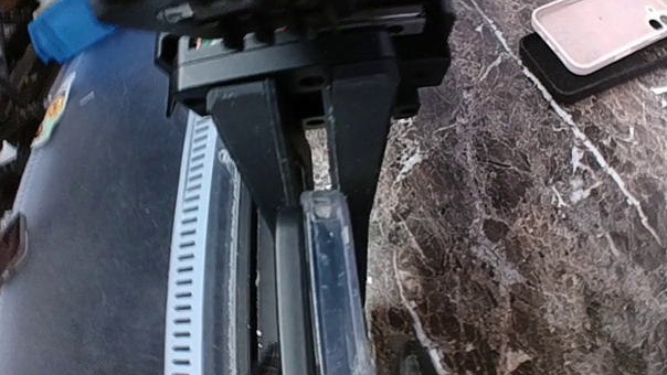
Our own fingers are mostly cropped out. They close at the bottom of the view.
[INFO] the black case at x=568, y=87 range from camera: 25 centimetres
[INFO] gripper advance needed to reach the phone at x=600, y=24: 23 centimetres
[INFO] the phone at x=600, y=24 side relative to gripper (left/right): Right
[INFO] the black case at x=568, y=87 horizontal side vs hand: Right
